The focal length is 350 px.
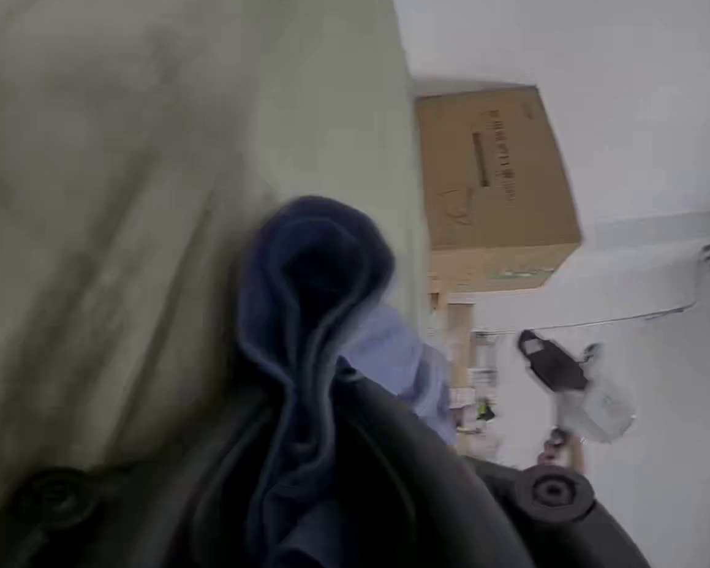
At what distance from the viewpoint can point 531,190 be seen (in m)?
0.994

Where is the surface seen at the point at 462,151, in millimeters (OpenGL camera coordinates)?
(373, 424, -1079)

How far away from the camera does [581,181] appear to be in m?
1.541

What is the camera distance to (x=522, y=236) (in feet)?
3.172

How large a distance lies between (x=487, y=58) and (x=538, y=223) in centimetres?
55.2

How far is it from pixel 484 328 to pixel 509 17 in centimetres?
281.6

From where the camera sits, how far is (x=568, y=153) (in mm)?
1356

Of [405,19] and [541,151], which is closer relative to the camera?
[405,19]

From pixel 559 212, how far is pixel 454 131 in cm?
45.2

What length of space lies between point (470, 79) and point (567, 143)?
24.13 inches

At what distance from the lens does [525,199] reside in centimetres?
99.2

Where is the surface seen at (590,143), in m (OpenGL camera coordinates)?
(1.088, 0.555, -1.264)

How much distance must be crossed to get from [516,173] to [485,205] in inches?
6.29

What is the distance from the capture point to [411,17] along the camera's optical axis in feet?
2.607

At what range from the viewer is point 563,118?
1.158 m

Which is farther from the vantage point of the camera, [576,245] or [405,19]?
[576,245]

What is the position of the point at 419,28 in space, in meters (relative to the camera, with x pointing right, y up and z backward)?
(0.224, 0.738, -0.835)

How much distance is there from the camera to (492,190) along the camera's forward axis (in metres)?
1.022

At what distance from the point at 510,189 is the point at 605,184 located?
102.9cm

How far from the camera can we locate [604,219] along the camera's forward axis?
73.93 inches
